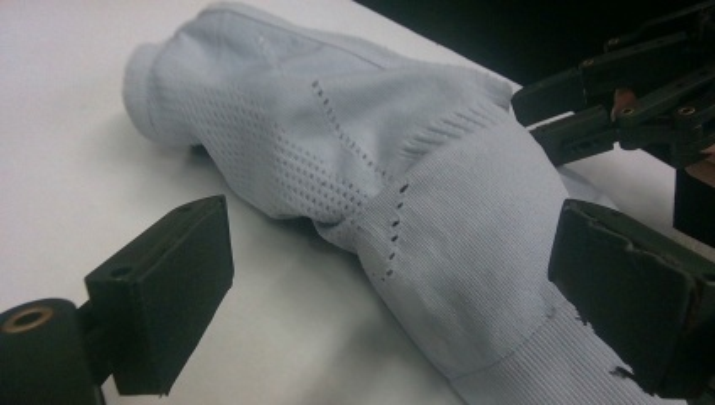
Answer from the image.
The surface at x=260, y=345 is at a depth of 6.2 inches.
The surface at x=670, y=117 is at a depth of 6.3 inches.
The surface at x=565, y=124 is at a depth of 7.3 inches.
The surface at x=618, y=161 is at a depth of 12.4 inches.
